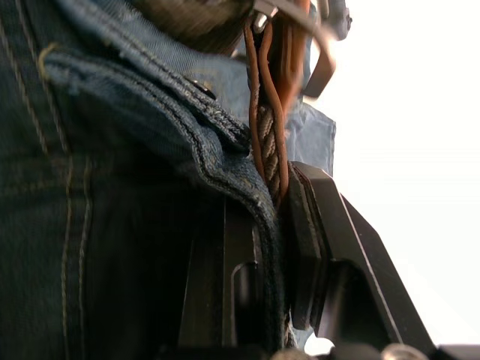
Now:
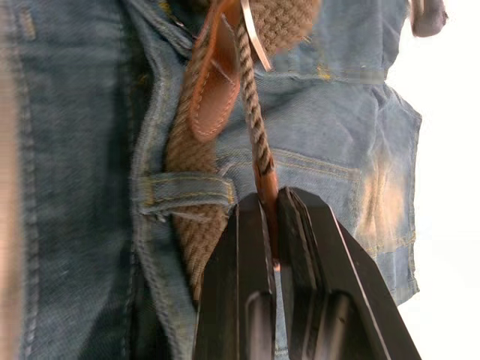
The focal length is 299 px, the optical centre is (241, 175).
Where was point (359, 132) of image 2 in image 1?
hidden
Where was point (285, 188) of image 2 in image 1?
on the gripper
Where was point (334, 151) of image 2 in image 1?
hidden
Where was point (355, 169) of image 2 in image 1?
hidden
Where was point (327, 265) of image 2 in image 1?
on the gripper
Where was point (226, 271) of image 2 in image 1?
on the gripper
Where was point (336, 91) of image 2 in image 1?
hidden
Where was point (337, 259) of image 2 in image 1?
on the gripper
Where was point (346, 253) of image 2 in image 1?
on the gripper
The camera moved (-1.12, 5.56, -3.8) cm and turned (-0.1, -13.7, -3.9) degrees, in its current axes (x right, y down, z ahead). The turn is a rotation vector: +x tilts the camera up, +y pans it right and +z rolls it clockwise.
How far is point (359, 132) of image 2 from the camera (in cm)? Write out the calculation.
In image 1: hidden, so can't triangulate
Estimated depth ≈ 29.4 cm
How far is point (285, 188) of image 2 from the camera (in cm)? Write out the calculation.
In image 1: it moves with the camera, so can't triangulate
Estimated depth ≈ 8.8 cm
